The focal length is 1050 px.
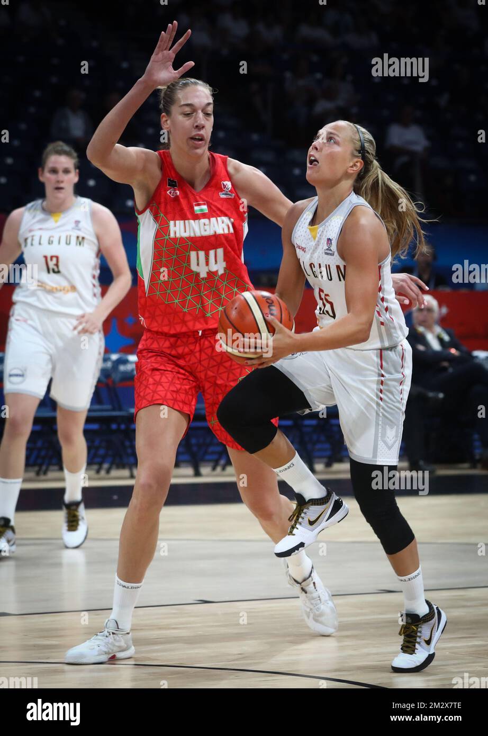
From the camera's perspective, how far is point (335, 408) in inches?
434

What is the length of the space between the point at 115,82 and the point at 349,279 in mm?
11030

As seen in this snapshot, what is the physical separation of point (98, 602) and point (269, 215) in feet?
6.24

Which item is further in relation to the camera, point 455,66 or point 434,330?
point 455,66

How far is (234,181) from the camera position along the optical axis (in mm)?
4230

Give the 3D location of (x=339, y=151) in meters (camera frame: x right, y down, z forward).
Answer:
(0.34, -0.77, 3.73)

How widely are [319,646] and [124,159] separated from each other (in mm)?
1931

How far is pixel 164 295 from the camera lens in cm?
402

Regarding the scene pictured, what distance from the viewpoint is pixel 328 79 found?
49.9 ft

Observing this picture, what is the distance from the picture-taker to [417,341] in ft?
34.8

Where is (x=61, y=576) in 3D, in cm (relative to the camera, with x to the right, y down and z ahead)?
(-95, 109, 549)

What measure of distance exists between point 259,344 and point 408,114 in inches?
473

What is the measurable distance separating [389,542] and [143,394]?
1.05 meters

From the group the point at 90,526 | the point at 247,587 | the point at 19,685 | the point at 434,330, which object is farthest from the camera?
the point at 434,330

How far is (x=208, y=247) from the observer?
13.3ft

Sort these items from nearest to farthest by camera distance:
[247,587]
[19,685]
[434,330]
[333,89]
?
1. [19,685]
2. [247,587]
3. [434,330]
4. [333,89]

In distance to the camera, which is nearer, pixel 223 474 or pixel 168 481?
pixel 168 481

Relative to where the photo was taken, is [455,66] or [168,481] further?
[455,66]

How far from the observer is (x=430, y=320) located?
34.9ft

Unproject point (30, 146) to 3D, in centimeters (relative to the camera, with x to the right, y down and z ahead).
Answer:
(-256, -264, 1256)

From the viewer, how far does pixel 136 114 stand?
43.6ft

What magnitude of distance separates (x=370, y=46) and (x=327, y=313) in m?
13.7

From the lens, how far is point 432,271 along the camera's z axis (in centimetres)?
1205
